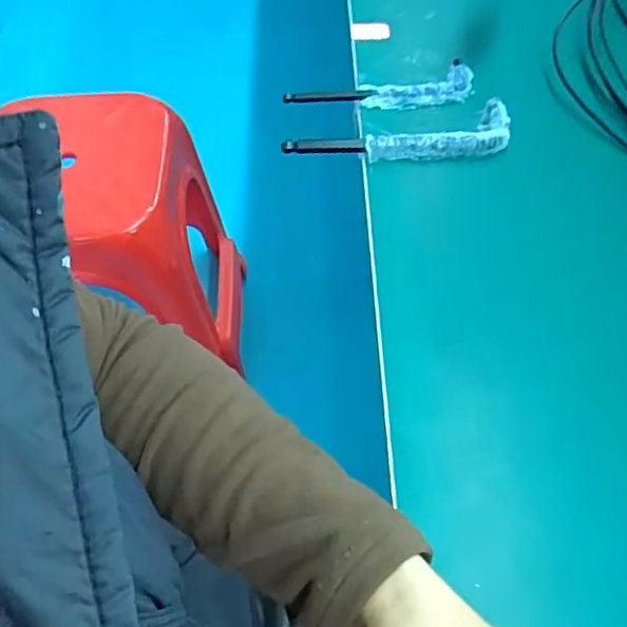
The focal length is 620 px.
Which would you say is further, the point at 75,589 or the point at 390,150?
the point at 390,150

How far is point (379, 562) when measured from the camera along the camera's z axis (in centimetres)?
22.5

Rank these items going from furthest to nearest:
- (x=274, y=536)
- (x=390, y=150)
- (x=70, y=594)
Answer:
(x=390, y=150) > (x=274, y=536) > (x=70, y=594)

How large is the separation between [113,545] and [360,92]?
483 mm

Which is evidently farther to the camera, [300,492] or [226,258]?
[226,258]

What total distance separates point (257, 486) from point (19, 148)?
17.7 centimetres

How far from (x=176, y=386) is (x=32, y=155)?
7.25 inches

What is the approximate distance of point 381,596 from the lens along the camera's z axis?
217 millimetres

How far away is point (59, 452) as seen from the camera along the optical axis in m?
0.11

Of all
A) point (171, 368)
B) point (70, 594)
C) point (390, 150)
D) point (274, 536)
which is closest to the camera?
point (70, 594)

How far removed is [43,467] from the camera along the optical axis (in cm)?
11.0

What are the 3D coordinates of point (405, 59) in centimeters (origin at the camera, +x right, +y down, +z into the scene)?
(8.5, -23.4, 57.1)

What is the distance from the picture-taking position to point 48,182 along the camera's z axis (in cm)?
12.2

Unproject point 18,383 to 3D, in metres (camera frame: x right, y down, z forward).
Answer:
(-0.054, 0.013, 0.113)

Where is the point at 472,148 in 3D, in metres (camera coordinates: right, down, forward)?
(0.126, -0.131, 0.492)

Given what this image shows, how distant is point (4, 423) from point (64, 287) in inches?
1.13

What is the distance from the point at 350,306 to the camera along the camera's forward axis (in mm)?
1296

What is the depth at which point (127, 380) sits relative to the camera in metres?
0.29

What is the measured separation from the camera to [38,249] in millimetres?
123

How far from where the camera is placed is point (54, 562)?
111mm

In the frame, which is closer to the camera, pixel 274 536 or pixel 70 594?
pixel 70 594

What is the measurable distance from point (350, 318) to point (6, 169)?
3.892 ft

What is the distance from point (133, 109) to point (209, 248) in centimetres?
40.6
